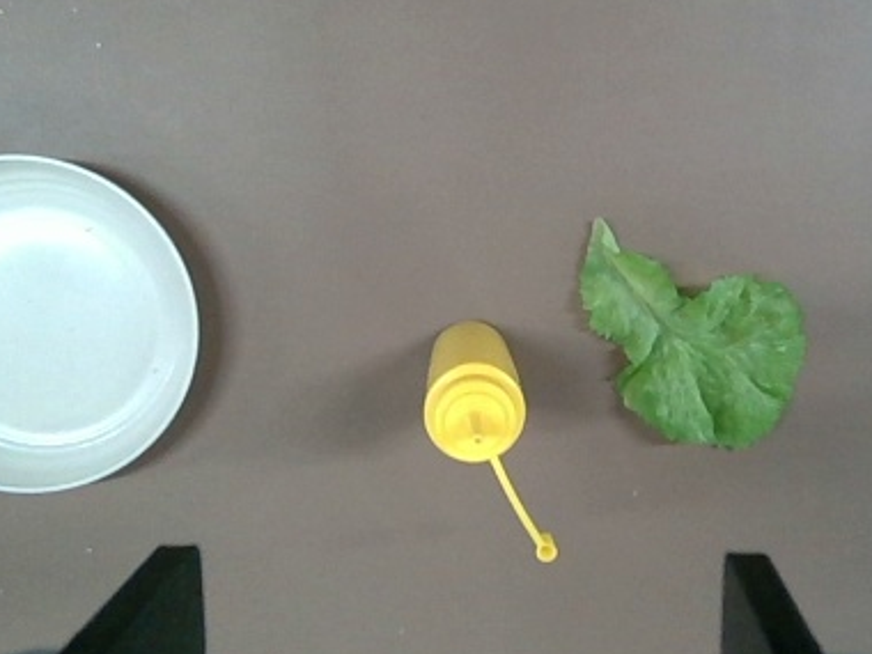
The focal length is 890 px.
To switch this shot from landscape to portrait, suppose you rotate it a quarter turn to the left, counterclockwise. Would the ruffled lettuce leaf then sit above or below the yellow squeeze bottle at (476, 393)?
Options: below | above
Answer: above
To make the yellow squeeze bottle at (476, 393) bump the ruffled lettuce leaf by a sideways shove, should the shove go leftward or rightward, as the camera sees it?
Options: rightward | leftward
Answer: rightward
